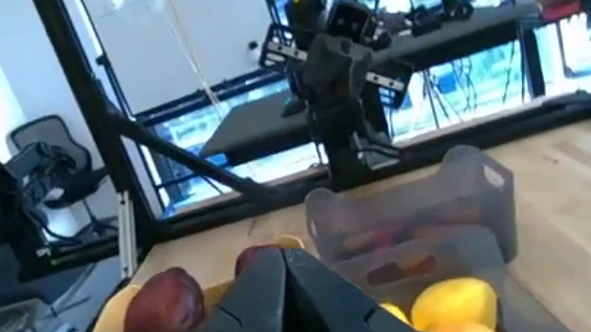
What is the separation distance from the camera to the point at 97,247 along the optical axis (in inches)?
33.11

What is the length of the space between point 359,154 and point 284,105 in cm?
56.5

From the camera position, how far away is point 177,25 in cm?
323.8

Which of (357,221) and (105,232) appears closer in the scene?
(357,221)

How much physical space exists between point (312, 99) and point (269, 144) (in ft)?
1.26

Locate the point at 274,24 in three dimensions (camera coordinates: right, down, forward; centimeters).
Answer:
(-2.8, -17.1, 58.8)

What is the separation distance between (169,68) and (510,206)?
314.2 cm

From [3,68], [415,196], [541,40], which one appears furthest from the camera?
[3,68]

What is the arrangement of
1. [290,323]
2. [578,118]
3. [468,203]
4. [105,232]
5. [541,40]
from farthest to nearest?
[541,40]
[105,232]
[578,118]
[468,203]
[290,323]

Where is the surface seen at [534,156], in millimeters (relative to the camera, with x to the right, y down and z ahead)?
(320, -12, 685)

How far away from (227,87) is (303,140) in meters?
2.33

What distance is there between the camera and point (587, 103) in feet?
2.50

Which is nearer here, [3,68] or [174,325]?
[174,325]

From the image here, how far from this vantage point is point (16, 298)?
1673 mm

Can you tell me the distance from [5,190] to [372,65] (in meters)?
0.65

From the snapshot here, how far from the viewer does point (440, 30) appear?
3.690ft

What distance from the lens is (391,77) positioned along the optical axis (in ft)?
1.99

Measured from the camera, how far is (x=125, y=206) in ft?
2.54

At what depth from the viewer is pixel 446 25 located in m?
1.14

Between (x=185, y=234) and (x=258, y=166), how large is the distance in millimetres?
329

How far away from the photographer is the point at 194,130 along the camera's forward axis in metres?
3.43

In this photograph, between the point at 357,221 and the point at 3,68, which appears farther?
the point at 3,68

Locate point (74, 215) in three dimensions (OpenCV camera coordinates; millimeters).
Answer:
(-1806, 400, 3711)
